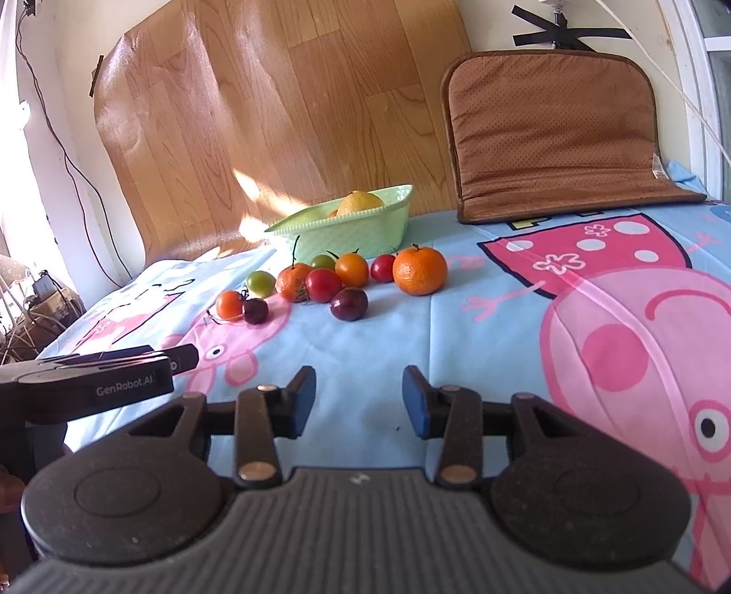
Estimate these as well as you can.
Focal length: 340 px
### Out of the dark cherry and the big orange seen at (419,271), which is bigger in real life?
big orange

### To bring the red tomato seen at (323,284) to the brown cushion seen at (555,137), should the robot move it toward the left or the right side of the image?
right

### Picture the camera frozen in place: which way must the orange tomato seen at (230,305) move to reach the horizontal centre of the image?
right

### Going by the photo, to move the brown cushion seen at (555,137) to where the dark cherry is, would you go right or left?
left

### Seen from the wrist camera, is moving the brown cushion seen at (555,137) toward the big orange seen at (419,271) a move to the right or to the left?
left

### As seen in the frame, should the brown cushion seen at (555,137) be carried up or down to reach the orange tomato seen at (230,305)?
down

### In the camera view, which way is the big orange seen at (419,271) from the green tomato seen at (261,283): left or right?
right

